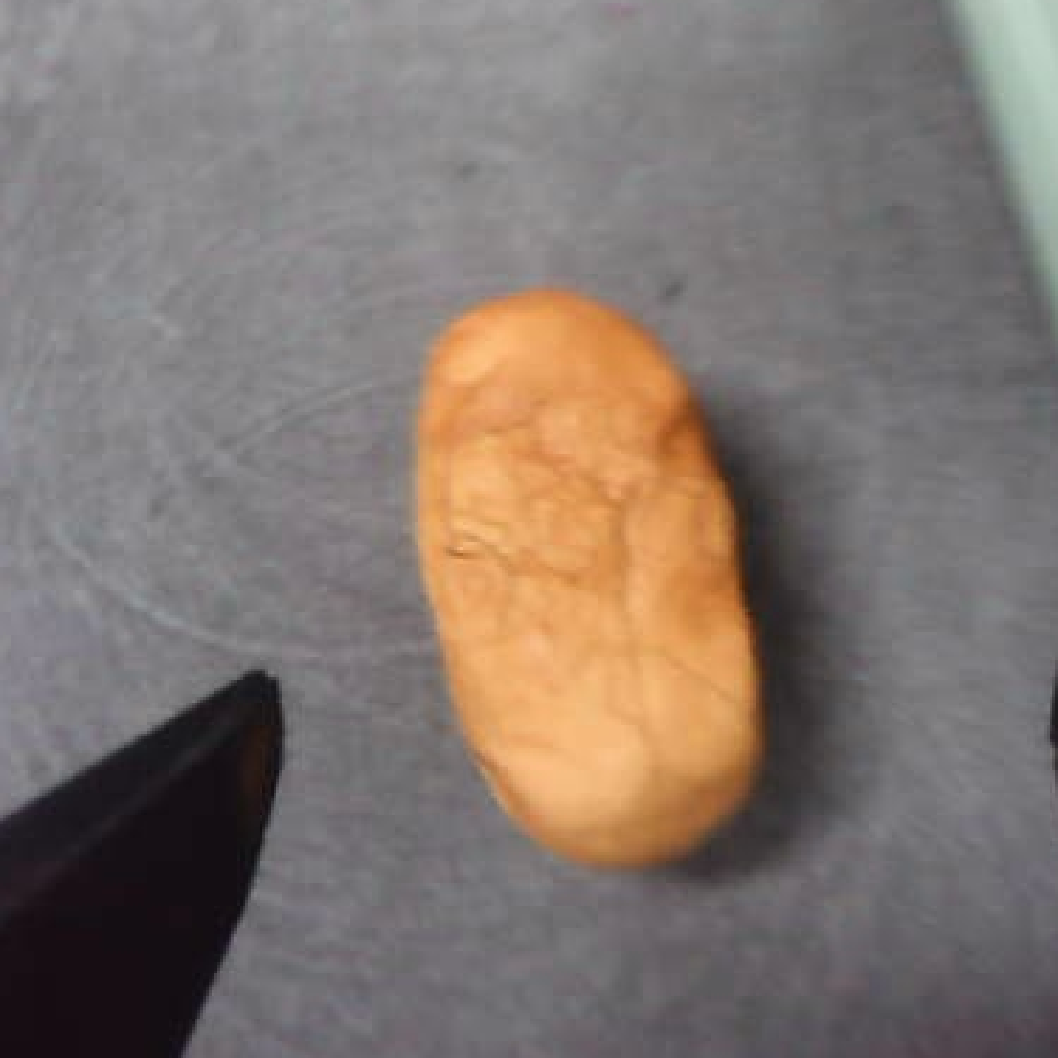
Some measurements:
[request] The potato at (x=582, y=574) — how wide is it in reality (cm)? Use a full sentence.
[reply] The width across the potato at (x=582, y=574) works out to 4.8 centimetres.
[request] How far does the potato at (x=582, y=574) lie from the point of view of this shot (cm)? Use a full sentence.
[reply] Looking through the camera, the potato at (x=582, y=574) is about 19.3 centimetres away.
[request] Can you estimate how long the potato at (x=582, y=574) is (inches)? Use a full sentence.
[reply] End to end, the potato at (x=582, y=574) spans about 3.6 inches.
